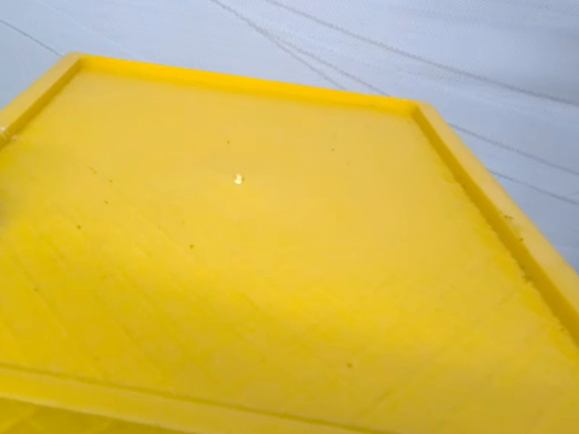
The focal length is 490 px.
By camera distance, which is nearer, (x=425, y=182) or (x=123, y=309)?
(x=123, y=309)

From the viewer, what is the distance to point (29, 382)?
2.88 inches

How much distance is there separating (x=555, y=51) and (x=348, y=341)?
38.6 cm

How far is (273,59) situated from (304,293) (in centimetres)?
35.6

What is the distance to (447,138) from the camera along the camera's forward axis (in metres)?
0.227

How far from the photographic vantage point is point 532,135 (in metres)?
0.461

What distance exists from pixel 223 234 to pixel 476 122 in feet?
1.202

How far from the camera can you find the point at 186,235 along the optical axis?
0.435 ft

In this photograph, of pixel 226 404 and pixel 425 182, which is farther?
pixel 425 182

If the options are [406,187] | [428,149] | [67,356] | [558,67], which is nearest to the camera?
[67,356]

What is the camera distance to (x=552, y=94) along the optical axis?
17.62 inches

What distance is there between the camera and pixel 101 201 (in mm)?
136

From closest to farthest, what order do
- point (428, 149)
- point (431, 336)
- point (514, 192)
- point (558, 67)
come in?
point (431, 336), point (428, 149), point (558, 67), point (514, 192)

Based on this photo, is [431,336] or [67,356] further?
[431,336]

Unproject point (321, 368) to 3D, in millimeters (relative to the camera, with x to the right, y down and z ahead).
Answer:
(6, 29, 102)

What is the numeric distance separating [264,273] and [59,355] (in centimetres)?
5.8

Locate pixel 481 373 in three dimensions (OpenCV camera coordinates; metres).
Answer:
(0.038, 0.032, 0.117)

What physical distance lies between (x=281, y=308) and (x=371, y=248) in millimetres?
44

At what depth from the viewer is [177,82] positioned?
233mm

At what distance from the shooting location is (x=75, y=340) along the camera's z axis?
0.289ft

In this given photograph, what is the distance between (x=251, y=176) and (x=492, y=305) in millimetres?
77

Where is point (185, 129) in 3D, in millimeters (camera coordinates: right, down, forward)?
(-40, -31, 191)

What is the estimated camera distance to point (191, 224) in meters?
0.138
